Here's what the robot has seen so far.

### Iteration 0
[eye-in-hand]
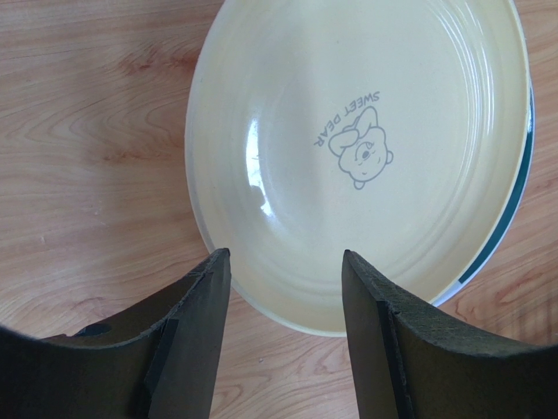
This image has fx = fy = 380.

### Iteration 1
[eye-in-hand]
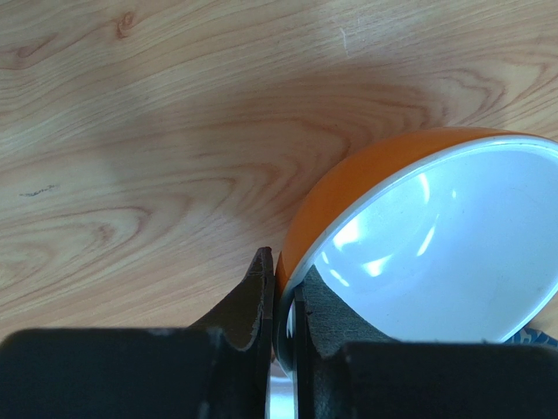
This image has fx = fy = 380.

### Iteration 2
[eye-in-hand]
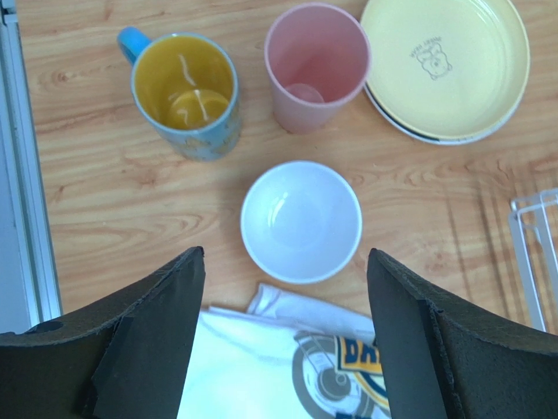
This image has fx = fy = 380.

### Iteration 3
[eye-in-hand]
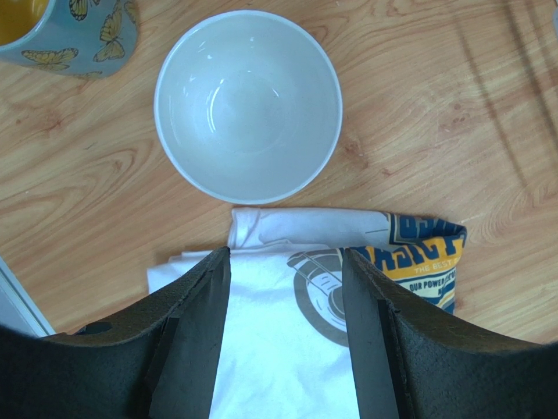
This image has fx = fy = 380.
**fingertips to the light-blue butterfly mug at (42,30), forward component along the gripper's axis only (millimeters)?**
114 mm.

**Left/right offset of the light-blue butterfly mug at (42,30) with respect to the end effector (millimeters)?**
Approximately 127 mm left.

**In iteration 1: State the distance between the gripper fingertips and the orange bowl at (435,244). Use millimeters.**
It's 70 mm.

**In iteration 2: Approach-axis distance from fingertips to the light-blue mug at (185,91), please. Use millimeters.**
About 272 mm.

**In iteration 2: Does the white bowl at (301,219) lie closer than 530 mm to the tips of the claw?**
Yes

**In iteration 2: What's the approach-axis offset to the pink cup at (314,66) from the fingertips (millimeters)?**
Approximately 282 mm.

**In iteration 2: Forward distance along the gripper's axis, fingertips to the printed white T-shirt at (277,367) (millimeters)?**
41 mm or so.

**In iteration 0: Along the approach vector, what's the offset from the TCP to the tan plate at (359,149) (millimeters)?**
Around 82 mm to go.

